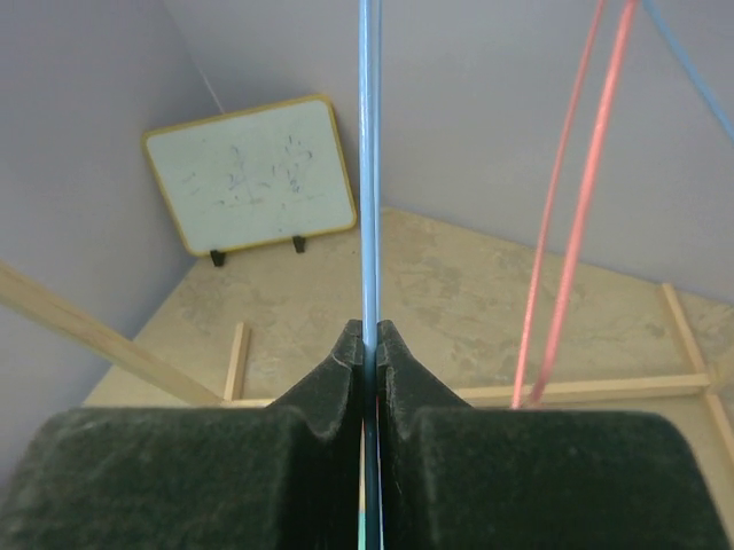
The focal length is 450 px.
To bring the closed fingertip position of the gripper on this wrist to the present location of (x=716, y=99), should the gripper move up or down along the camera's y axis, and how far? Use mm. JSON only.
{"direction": "up", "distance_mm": 180}

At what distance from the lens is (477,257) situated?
0.687 metres

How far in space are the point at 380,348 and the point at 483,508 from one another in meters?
0.085

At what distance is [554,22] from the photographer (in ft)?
1.382

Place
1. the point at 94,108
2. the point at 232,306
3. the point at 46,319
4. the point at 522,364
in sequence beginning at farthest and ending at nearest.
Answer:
the point at 232,306, the point at 94,108, the point at 522,364, the point at 46,319

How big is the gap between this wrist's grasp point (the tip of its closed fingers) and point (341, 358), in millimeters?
43

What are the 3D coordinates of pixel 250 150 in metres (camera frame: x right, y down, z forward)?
(-0.191, -0.201, 0.691)

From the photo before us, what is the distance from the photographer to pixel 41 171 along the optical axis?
577mm

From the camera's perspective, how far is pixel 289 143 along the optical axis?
0.685 meters

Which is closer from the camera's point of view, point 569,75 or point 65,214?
point 569,75

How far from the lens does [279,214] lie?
744mm

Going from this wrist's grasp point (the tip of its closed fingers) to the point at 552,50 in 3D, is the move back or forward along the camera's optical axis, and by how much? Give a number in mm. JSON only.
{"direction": "forward", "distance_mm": 294}

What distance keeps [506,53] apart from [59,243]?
0.626m

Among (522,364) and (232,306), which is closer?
(522,364)

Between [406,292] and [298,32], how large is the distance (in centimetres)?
38.5

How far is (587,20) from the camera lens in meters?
0.406

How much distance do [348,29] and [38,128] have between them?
1.343 ft

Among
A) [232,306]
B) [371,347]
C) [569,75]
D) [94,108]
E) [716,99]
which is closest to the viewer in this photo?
[371,347]

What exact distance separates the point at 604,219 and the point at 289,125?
1.509 feet

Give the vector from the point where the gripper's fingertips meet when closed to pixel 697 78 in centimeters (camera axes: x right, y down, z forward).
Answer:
(28.9, -19.6, 24.6)

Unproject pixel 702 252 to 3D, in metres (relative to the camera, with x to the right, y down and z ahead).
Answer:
(0.394, -0.034, 0.535)

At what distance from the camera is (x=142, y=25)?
633mm

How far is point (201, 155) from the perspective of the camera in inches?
27.42

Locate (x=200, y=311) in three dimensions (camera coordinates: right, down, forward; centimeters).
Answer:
(-28.8, 5.0, 74.0)

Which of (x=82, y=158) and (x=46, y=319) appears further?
(x=82, y=158)

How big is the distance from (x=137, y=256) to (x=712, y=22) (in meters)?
0.777

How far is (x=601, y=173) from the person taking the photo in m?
0.523
